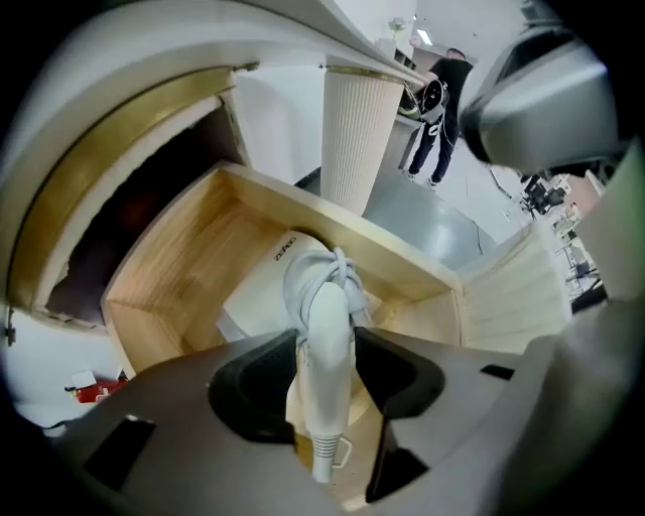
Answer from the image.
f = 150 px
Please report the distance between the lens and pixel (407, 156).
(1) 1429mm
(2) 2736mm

(1)

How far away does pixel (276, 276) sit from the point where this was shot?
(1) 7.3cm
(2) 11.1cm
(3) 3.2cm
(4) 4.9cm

(2)

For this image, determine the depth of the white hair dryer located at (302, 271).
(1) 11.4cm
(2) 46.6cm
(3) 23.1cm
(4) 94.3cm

(1)

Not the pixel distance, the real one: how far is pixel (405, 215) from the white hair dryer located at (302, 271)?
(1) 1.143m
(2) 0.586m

(1)

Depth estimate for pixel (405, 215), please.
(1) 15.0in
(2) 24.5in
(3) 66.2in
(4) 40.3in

(4)

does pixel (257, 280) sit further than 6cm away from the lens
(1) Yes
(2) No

(1)

